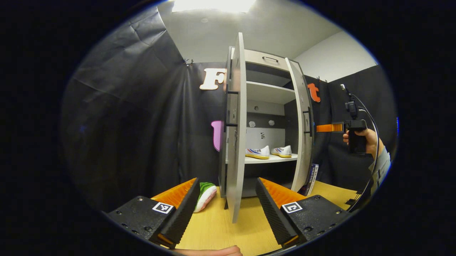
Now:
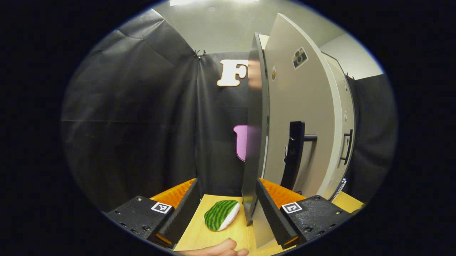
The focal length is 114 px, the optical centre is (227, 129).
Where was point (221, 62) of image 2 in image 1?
[205, 70]
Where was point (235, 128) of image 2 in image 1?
[212, 123]
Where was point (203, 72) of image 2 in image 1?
[189, 78]
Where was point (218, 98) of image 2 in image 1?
[200, 100]
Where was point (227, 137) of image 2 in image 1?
[206, 133]
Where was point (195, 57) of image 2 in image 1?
[184, 64]
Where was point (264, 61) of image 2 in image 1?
[231, 67]
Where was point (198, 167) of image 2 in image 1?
[180, 157]
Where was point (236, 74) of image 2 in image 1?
[216, 80]
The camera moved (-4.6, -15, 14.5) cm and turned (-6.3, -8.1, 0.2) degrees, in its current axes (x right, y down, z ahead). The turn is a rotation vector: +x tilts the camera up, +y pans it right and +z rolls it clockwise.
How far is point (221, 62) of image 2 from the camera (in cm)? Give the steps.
Same point in image 1: (205, 70)
Lens distortion: too large to triangulate
Depth: about 80.9 cm
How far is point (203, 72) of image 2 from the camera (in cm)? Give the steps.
Same point in image 1: (189, 78)
Lens distortion: too large to triangulate
Depth: about 83.8 cm
